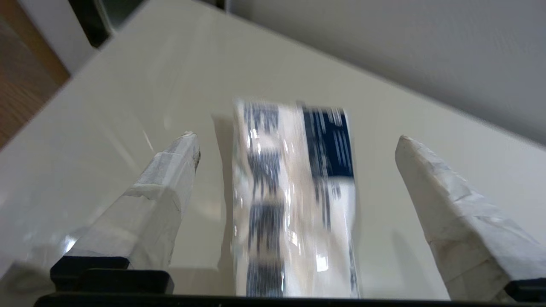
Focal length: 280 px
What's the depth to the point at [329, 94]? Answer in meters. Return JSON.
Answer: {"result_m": 0.348}
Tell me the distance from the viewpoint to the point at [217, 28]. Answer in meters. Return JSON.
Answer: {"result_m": 0.364}
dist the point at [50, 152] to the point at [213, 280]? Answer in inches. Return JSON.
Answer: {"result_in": 7.8}
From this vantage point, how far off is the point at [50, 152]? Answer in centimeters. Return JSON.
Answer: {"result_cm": 26.2}
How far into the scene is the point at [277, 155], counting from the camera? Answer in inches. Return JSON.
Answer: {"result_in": 9.6}
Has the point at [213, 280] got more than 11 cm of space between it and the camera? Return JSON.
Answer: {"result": true}
